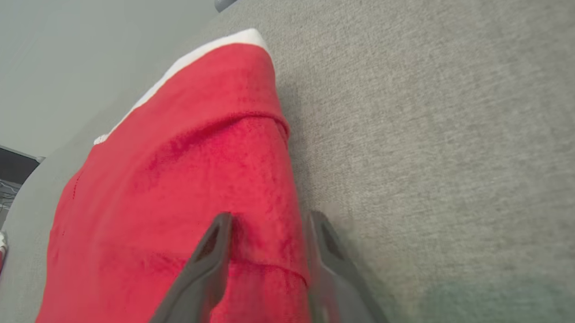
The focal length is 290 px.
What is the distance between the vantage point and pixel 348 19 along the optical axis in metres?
0.16

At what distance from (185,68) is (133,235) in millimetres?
80

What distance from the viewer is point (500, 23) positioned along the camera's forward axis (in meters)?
0.12

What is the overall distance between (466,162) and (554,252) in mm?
35

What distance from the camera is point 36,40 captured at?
2.027 ft

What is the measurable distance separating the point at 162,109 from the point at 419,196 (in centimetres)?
11.9

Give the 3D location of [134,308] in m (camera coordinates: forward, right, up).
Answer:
(0.106, -0.062, -0.060)

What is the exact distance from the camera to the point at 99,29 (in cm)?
61.6

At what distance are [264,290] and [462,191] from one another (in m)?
0.07

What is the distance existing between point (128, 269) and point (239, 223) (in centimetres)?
5.7

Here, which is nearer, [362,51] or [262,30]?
[362,51]

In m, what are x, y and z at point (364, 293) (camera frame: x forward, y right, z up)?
(0.071, 0.020, -0.034)

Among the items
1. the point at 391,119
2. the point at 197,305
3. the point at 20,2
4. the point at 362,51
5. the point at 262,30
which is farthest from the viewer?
the point at 20,2

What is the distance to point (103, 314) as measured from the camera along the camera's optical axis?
0.363 feet

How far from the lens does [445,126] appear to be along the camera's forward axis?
110mm

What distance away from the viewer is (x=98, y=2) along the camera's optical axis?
0.57 metres

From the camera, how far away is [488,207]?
0.301 ft

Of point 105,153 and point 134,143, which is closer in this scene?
point 134,143

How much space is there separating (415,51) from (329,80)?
39 mm

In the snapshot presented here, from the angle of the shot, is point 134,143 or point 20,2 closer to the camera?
point 134,143

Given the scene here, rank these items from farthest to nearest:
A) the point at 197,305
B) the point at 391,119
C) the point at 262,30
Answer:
the point at 262,30, the point at 391,119, the point at 197,305

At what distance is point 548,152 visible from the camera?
90mm

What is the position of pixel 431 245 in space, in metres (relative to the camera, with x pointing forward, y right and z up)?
(0.095, 0.048, -0.028)
